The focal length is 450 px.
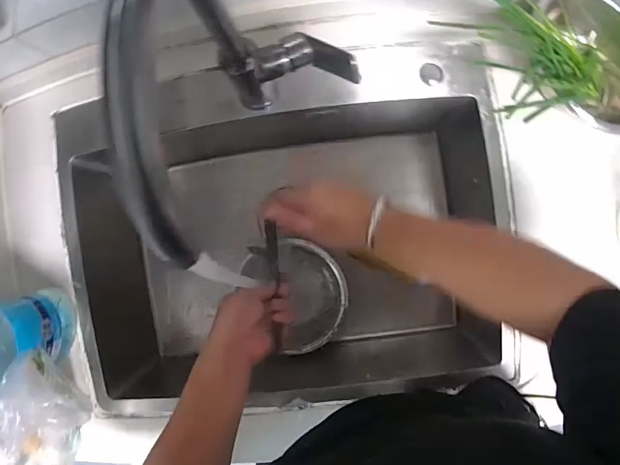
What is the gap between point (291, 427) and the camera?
553 mm

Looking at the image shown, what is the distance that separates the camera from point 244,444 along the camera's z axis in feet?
1.76

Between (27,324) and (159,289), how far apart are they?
319 mm

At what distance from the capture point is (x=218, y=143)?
73.0cm

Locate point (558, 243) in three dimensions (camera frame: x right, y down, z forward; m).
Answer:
(0.324, 0.004, 0.522)

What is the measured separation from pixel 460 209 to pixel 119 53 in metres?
0.68

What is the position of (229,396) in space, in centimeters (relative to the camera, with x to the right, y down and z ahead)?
(-8.2, 16.8, 43.8)

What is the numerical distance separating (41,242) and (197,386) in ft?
1.09

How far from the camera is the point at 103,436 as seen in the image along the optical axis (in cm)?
58.1

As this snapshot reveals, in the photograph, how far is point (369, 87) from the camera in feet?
1.84

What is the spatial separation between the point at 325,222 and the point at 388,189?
0.31 m

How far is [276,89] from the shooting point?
21.69 inches

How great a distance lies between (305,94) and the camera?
0.56m

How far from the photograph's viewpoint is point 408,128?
739 mm

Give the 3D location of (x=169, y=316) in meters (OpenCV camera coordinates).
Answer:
(-0.250, 0.147, 0.765)

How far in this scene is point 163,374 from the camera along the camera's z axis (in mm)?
742

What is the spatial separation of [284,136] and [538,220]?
43.2cm
